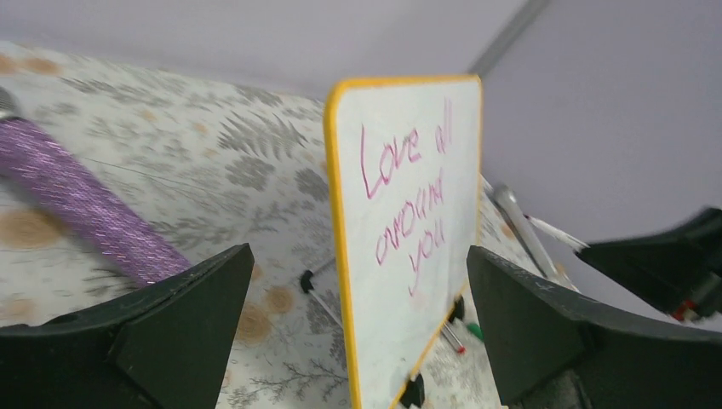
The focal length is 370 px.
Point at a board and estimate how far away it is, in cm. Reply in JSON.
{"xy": [402, 123], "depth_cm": 28.5}
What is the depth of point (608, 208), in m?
0.77
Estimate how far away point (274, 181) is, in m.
0.47
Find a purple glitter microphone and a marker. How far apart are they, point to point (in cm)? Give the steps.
Purple glitter microphone: pixel (38, 165), depth ≈ 27.2 cm
Marker: pixel (447, 332), depth ≈ 45.7 cm
Difference in the image plane ≈ 39.6 cm
Depth difference = 45.7 - 27.2 = 18.5 cm
Straight-line distance = sqrt(difference in the image plane^2 + depth difference^2) = sqrt(39.6^2 + 18.5^2) = 43.7 cm
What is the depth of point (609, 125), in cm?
75.6
